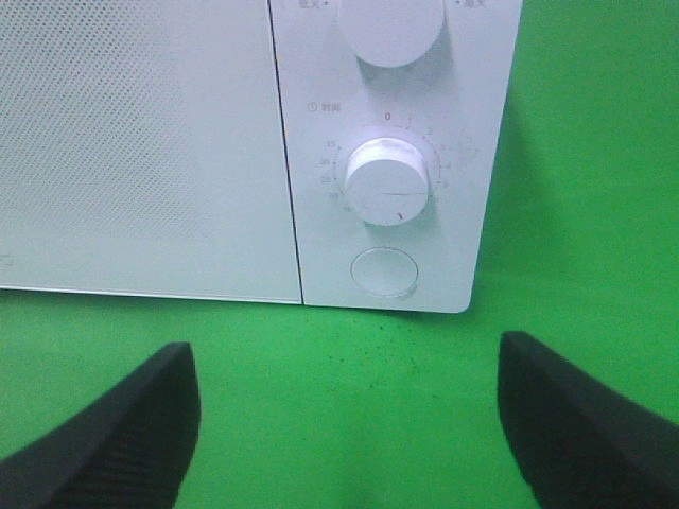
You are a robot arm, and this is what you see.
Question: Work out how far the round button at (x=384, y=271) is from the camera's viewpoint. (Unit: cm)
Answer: 28.1 cm.

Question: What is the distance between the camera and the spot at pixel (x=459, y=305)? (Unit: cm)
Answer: 29.3 cm.

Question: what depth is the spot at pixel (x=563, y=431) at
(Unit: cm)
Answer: 9.1 cm.

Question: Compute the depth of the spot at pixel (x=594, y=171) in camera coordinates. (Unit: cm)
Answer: 45.2 cm.

